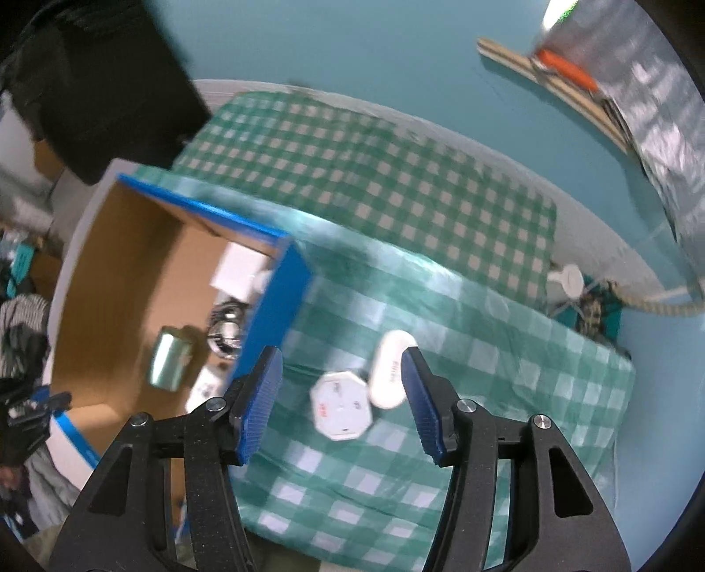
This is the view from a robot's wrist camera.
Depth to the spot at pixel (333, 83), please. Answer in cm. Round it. The camera is 64 centimetres from the spot at pixel (333, 83).
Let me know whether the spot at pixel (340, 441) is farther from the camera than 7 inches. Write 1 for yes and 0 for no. 1
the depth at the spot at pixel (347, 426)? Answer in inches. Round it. Close to 9 inches.
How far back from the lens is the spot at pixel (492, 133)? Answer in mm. It's about 547 millimetres away.
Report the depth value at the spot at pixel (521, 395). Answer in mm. Around 238 millimetres.
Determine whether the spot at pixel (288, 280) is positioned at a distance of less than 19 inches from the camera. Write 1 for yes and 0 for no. 1
